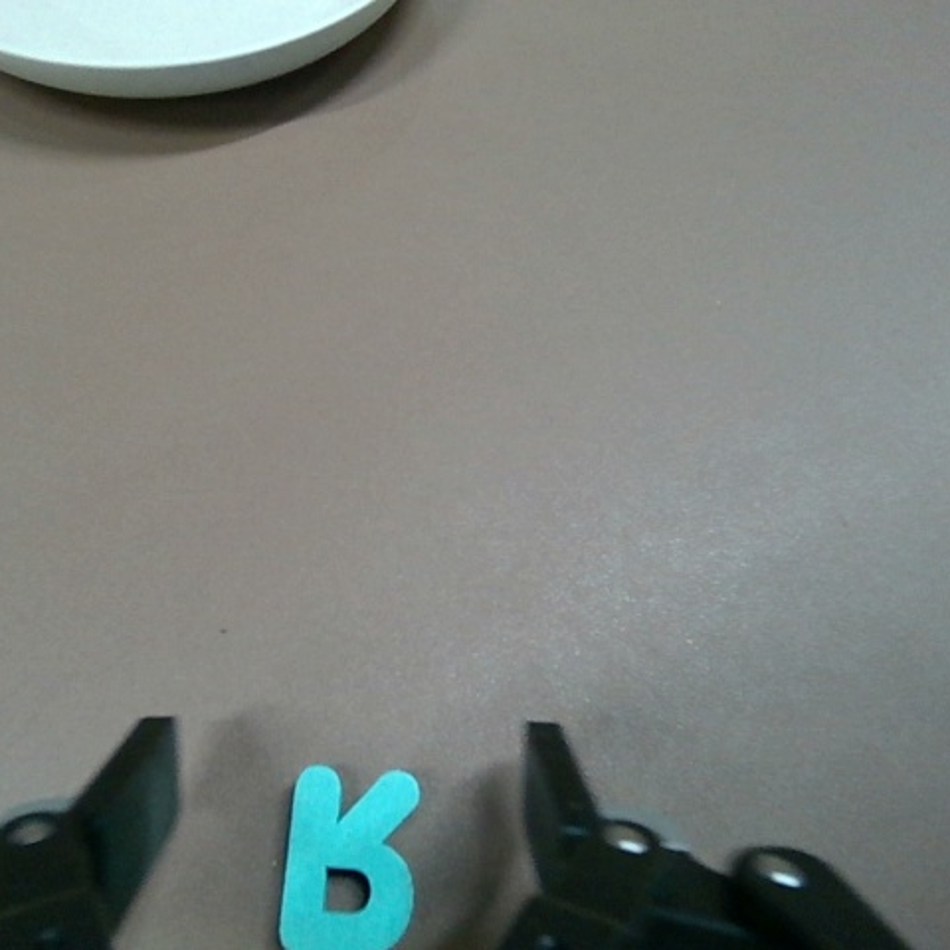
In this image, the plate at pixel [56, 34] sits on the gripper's left.
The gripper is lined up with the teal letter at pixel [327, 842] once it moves 0.4 centimeters to the left and 0.8 centimeters down.
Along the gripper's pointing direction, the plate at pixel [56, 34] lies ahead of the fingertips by 11.2 centimeters.
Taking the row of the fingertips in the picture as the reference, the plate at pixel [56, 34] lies above it.
